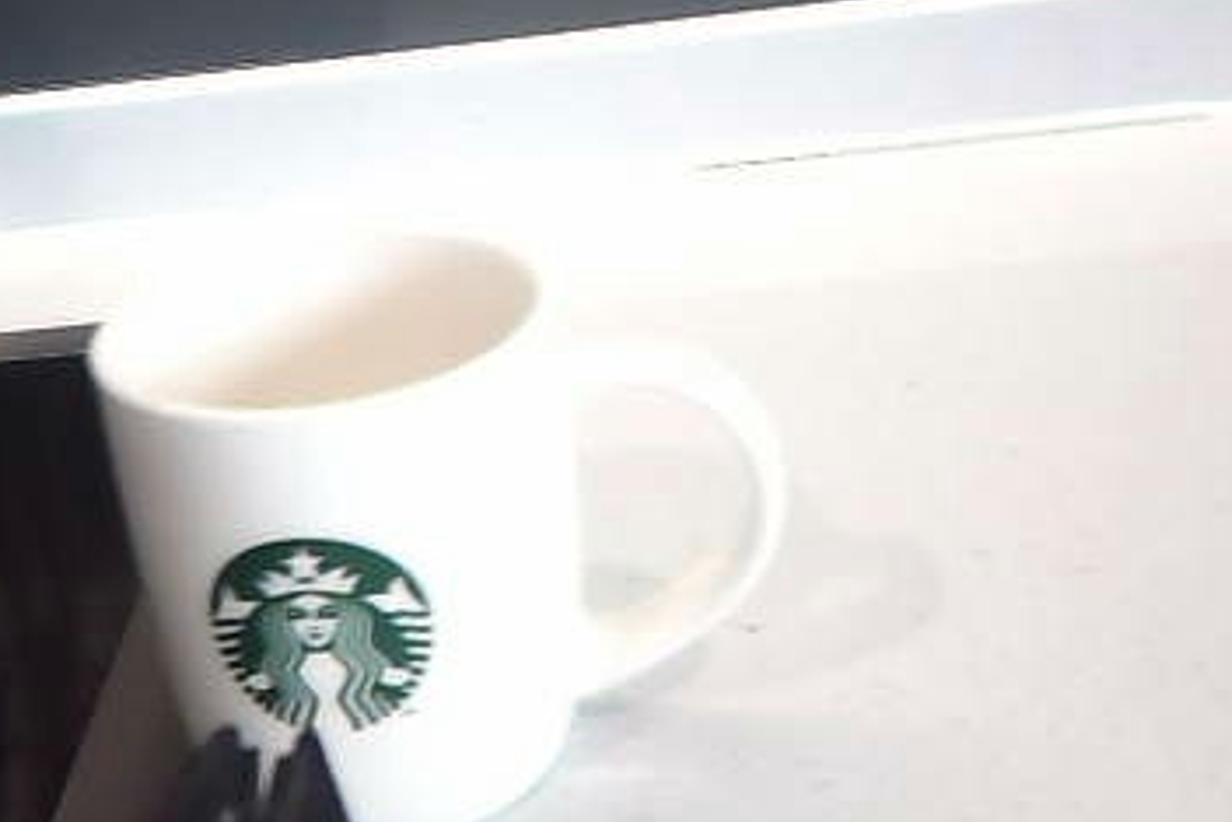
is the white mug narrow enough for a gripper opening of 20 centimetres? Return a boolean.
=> True
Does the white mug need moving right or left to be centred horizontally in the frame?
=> Right.
